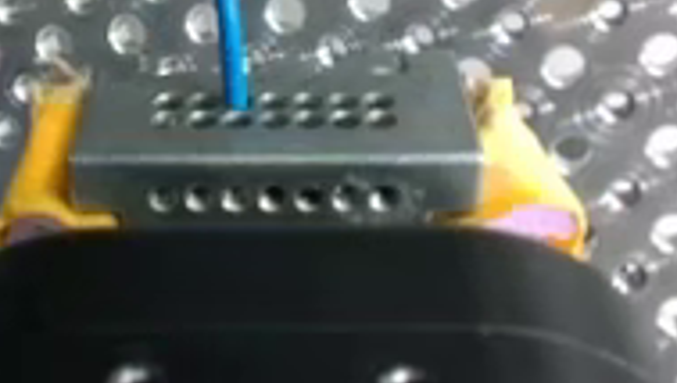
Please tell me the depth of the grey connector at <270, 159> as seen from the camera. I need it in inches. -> 4 in.
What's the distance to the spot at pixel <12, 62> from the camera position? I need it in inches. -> 10 in.
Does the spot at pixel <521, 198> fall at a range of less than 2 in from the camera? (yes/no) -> No.
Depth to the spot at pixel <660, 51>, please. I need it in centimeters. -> 24 cm.
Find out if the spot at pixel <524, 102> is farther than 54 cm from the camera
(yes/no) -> No.
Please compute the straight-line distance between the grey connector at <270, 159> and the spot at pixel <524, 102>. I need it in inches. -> 6 in.
